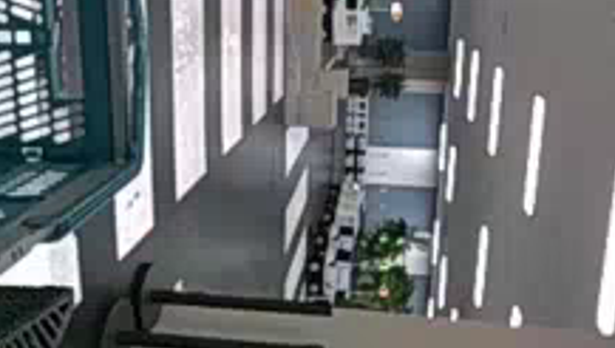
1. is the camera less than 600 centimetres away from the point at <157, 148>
yes
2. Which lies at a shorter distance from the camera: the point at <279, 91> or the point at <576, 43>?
the point at <576, 43>
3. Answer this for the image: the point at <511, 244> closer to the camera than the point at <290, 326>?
no
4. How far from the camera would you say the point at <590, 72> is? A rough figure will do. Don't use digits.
four hundred seventy-six centimetres
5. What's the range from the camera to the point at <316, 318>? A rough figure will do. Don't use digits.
three hundred nineteen centimetres
